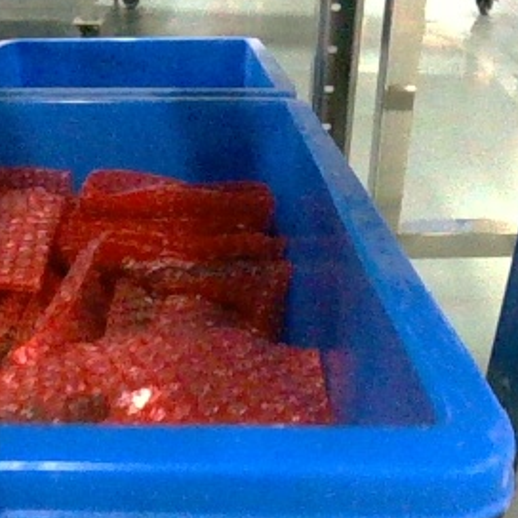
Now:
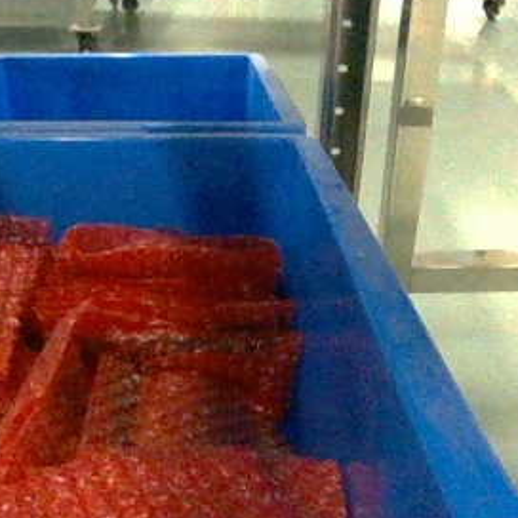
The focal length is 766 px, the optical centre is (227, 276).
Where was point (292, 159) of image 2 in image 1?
[284, 118]
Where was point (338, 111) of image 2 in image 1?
[328, 89]
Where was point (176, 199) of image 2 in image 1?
[180, 155]
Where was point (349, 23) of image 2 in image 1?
[338, 7]
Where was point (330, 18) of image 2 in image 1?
[320, 1]
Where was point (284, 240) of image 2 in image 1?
[276, 188]
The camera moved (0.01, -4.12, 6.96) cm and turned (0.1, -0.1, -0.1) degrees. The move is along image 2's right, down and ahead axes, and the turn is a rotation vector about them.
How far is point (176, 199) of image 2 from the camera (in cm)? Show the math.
Match in image 1: (180, 155)
Lens distortion: small
Corrected for the turn = (180, 155) rotated by (-0.1, 0.1, 0.1) degrees = (182, 156)
Disparity in y = 156 - 199 = -43 px
Pixels from centre = 156 - 276 = -120 px
Depth = (focal length × move down - pixels from centre × move ahead) / disparity = (766 × (-4.12) - (-120) × 6.96) / (-43) = (-3155.92 - (-835.2)) / (-43) = -2320.72 / (-43) = 54.0 cm
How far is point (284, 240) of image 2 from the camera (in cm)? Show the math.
Match in image 1: (276, 188)
Lens distortion: small
Corrected for the turn = (276, 188) rotated by (-0.1, 0.1, 0.1) degrees = (277, 189)
Disparity in y = 189 - 240 = -51 px
Pixels from centre = 189 - 276 = -87 px
Depth = (focal length × move down - pixels from centre × move ahead) / disparity = (766 × (-4.12) - (-87) × 6.96) / (-51) = (-3155.92 - (-605.52)) / (-51) = -2550.4 / (-51) = 50.0 cm
